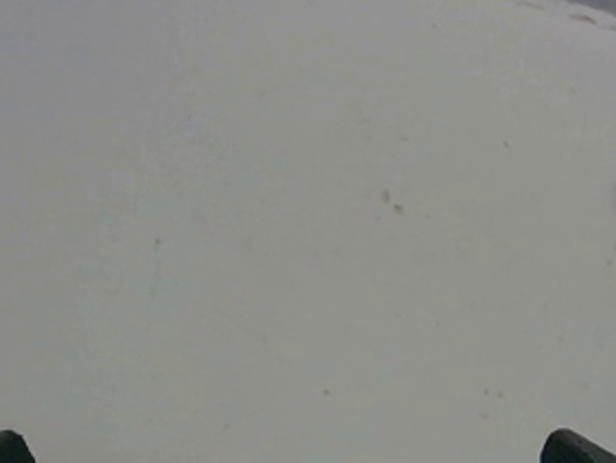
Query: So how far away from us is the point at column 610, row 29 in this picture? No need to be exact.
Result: It's roughly 66 cm from the lens.
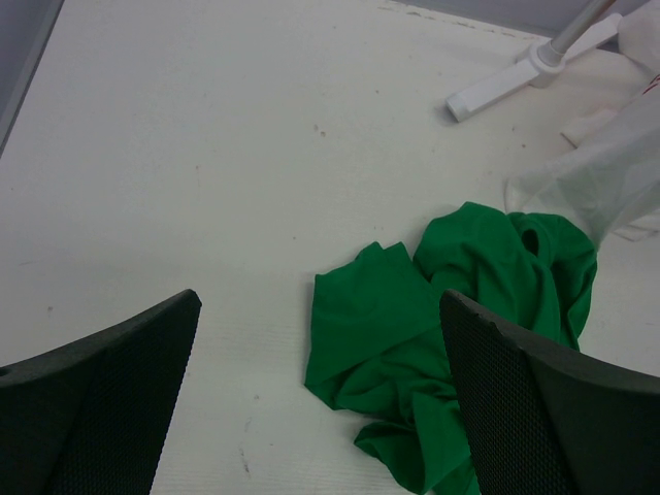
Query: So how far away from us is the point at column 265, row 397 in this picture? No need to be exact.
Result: It's roughly 35 cm from the lens.
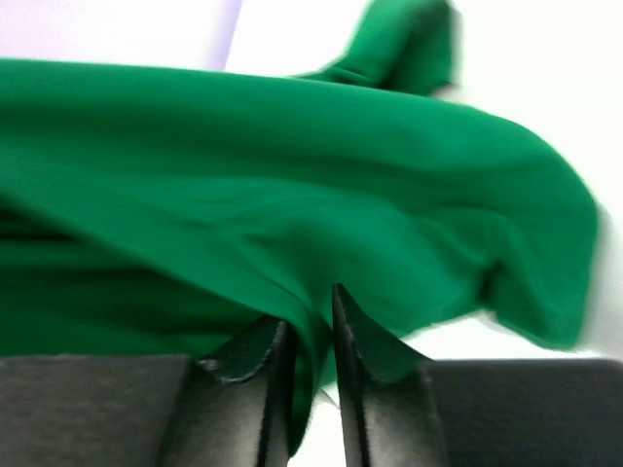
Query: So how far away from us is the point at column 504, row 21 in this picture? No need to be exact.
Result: It's roughly 27 cm from the lens.
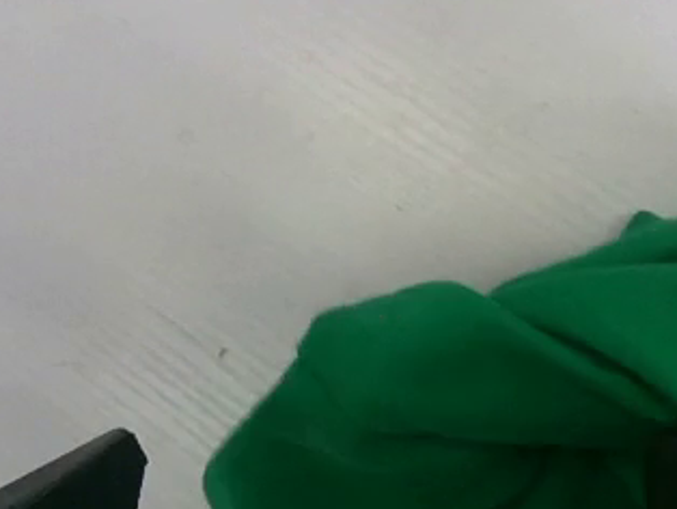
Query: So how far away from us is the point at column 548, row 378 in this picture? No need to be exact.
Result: It's roughly 14 cm from the lens.
